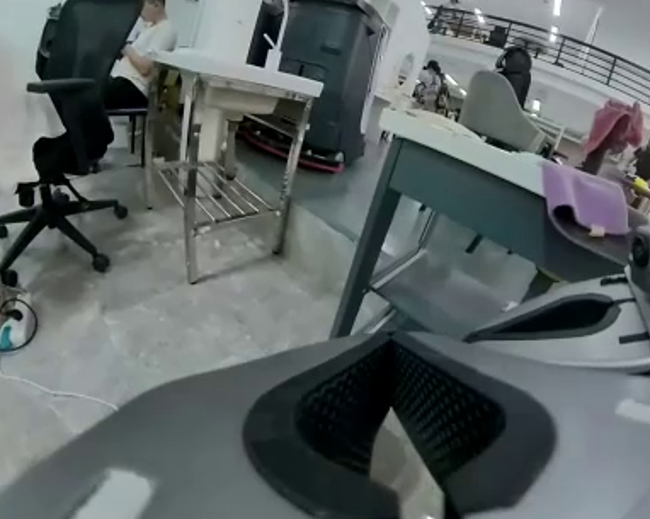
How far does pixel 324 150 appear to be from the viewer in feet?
4.617

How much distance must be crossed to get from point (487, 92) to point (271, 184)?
3.488 feet

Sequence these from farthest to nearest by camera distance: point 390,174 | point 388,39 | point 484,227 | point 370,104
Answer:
point 388,39, point 370,104, point 390,174, point 484,227

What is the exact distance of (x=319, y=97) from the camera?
1.240 meters

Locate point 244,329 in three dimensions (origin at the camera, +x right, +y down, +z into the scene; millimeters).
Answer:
(-279, 242, 907)

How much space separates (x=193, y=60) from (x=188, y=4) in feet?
14.009

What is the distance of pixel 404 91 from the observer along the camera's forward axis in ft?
11.425

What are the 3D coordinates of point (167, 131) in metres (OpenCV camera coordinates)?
(-1.115, -0.802, 1.549)

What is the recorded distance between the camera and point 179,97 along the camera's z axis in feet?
6.309

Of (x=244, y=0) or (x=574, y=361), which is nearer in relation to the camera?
(x=574, y=361)

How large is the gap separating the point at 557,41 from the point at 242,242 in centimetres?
736.5

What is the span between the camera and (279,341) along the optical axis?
901mm

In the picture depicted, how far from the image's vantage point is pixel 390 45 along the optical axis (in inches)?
101.97

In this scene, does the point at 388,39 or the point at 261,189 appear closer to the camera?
the point at 261,189

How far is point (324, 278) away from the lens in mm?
1131

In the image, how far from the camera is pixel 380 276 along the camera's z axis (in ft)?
1.911

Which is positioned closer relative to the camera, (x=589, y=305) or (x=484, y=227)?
(x=589, y=305)

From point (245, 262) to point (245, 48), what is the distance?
1.117 m

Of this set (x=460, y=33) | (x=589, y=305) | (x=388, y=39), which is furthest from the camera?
(x=460, y=33)

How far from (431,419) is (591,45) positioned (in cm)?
730.7

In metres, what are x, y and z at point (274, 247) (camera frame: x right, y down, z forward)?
(-0.238, -0.053, 1.245)

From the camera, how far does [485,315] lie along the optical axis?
1.773 feet

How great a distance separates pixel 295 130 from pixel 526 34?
6.873 metres
